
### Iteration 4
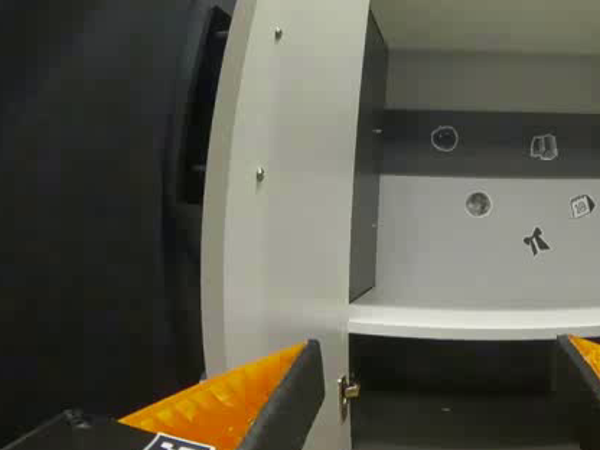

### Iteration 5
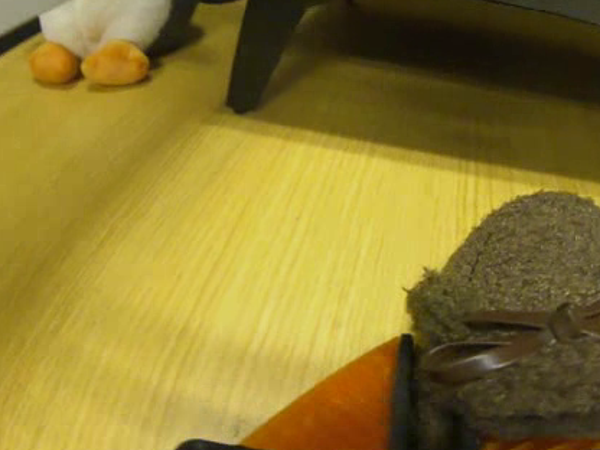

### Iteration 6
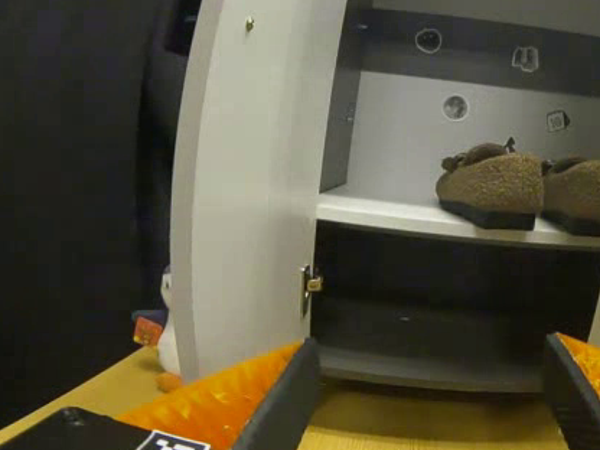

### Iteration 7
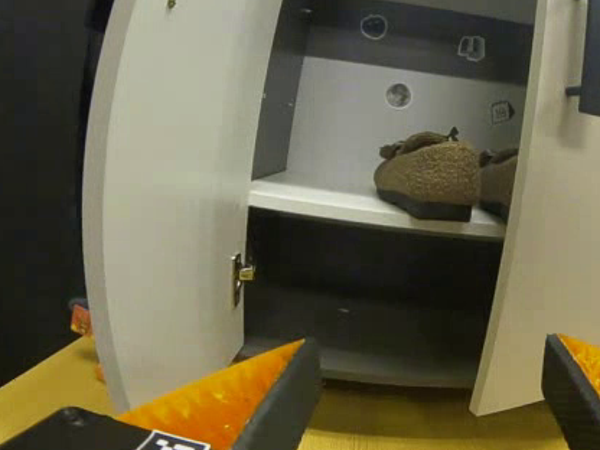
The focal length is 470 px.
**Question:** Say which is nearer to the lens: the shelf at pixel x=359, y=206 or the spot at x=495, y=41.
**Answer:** the shelf at pixel x=359, y=206

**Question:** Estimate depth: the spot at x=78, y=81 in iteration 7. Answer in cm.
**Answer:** 76.0 cm

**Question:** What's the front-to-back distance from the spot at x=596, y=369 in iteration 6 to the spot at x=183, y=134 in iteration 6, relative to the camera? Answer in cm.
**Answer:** 10.9 cm

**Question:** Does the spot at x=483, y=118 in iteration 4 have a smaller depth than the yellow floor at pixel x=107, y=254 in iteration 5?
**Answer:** no

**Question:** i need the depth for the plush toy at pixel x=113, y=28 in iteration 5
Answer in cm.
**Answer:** 27.5 cm

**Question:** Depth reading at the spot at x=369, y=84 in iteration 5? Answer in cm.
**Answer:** 29.5 cm

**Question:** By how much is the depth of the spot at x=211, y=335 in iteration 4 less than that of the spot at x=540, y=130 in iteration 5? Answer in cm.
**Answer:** 3.8 cm

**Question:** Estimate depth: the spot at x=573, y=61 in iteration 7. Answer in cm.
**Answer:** 27.8 cm

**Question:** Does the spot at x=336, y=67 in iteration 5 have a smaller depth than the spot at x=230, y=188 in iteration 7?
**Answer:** yes

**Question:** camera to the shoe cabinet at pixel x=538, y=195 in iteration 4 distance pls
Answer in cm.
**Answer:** 65.6 cm

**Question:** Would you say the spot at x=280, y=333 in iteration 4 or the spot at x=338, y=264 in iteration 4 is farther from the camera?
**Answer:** the spot at x=338, y=264 in iteration 4

